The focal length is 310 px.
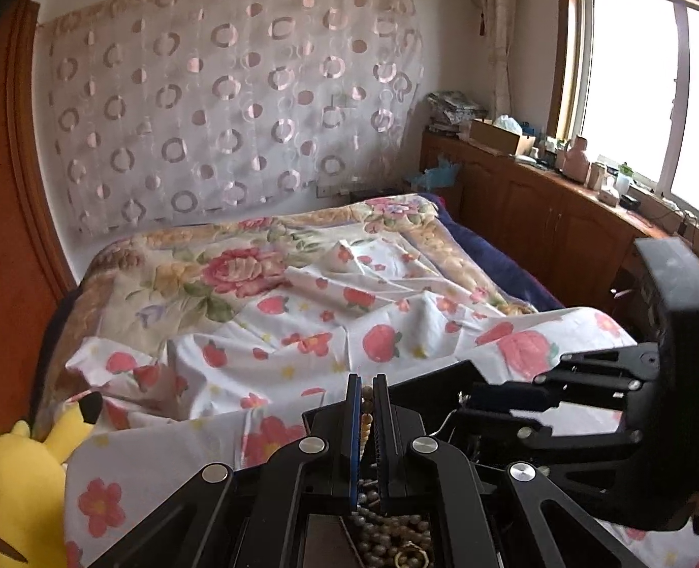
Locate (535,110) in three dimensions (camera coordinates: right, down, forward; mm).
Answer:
(1131, -1117, 1483)

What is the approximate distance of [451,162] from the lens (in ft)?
5.809

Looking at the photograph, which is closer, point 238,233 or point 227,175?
point 238,233

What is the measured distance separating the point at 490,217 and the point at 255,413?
169.5cm

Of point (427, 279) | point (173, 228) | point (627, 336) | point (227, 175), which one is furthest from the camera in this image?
point (227, 175)

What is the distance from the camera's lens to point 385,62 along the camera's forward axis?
1569 mm

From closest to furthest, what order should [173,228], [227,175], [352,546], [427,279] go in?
[352,546], [427,279], [173,228], [227,175]

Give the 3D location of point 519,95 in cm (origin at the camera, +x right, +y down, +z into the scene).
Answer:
(107.1, -125.4, 154.2)

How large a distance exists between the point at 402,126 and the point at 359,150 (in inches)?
13.21

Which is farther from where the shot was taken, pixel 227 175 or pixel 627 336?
pixel 227 175

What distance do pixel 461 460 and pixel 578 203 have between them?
1.458 metres

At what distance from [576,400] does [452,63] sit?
231.7cm

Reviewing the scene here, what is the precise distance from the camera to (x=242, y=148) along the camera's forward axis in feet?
5.287

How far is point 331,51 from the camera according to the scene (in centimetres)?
144.2

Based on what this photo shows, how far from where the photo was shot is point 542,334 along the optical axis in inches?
12.42

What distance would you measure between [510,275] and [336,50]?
1.559 m

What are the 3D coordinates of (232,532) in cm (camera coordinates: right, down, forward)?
(-2.9, 5.8, 5.3)

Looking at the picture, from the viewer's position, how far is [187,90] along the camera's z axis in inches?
50.59

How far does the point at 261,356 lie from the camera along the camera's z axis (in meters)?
0.522

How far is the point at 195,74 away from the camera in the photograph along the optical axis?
1.253 m

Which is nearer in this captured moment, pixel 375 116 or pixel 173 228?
pixel 173 228

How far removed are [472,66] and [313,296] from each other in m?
2.082

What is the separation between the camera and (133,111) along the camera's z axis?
120.4 centimetres
